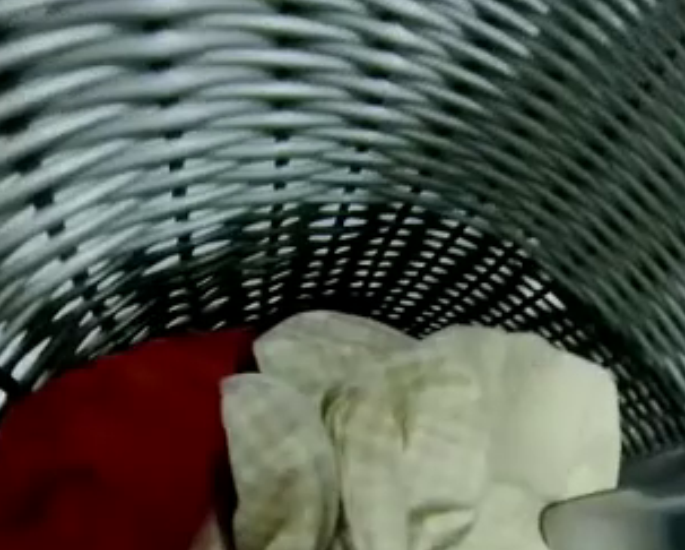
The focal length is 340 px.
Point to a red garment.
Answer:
(96, 514)

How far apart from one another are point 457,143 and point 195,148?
4.03 inches

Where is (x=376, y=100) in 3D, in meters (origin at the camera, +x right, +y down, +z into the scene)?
(0.010, -0.059, 0.118)

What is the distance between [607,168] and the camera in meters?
0.139

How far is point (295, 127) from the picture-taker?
0.361 feet

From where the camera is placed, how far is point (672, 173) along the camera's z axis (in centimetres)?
12.4

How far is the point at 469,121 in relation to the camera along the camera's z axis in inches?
5.36

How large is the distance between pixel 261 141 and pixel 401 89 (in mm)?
50

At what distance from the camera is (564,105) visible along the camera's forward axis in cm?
12.9

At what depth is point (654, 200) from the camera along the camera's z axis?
13.4cm

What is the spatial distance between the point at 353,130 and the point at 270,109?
3.3 cm

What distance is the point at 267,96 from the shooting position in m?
0.096

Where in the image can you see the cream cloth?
(412, 447)

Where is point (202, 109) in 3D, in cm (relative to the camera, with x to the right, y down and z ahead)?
(-3.5, -4.3, 8.7)

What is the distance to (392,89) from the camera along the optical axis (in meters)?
0.117
